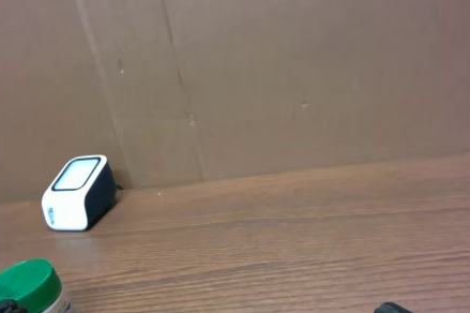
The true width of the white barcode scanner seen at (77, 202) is 116 millimetres.
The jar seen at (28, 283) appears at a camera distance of 313 millimetres.
